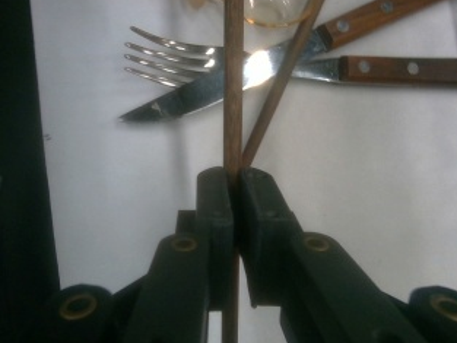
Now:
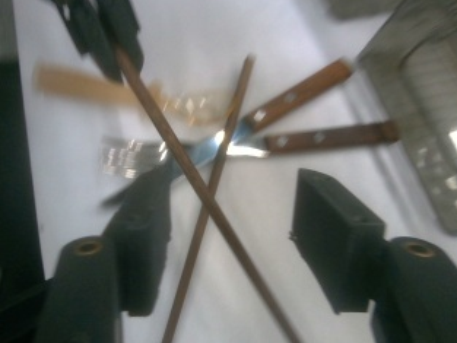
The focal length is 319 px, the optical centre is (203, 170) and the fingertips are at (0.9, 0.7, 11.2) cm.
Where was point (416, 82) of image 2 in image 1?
out of view
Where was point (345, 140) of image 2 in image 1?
[444, 77]
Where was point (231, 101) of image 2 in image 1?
[308, 1]
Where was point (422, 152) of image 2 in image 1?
out of view
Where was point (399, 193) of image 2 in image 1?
out of view
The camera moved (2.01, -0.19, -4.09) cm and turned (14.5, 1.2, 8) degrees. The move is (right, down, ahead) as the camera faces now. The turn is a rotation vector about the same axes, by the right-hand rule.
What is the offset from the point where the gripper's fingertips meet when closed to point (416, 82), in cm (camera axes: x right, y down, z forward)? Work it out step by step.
In image 1: out of view, so can't triangulate
Estimated depth ≈ 20.2 cm
Right of the camera ≈ 13.7 cm
Down from the camera ≈ -5.7 cm
Offset = (right, down, depth) − fingertips = (13.7, -5.7, 20.2) − (0.9, 0.7, 11.2) = (12.8, -6.4, 9.0) cm
Would the fingertips close on that exact spot? no
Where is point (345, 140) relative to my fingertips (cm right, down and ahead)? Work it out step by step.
In image 1: (444, 77)
Lens distortion: small
Corrected for the turn = (444, 77) rotated by (-14.5, -1.2, -8) degrees = (413, 131)
Shift in x = 413 − 345 = 68 px
Pixels from centre = 413 − 203 = 210 px
Depth = (focal length × move right − pixels from centre × move ahead) / shift = (319 × 2.01 − 210 × (-4.09)) / 68 = (641.19 − (-858.9)) / 68 = 1500.09 / 68 = 22.1 cm
Right of the camera = (x − centre x) × depth / focal length = (345 − 203) × 22.1 / 319 = 9.8 cm
Down from the camera = (y − centre y) × depth / focal length = (140 − 170) × 22.1 / 319 = -2.1 cm
Offset = (right, down, depth) − fingertips = (9.8, -2.1, 22.1) − (0.9, 0.7, 11.2) = (8.9, -2.8, 10.9) cm
Would the fingertips close on that exact spot? no
